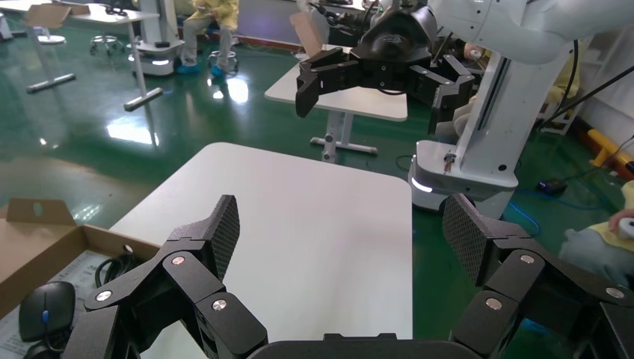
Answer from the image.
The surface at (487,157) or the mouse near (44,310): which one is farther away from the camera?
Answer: The surface at (487,157)
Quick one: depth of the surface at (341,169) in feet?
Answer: 2.9 ft
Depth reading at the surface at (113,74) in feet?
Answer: 12.1 ft
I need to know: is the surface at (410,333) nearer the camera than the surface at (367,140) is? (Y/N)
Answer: Y
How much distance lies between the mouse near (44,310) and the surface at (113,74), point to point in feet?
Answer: 13.3 ft
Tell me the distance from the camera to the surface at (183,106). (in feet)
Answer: 10.3 ft
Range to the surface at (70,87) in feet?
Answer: 10.8 ft
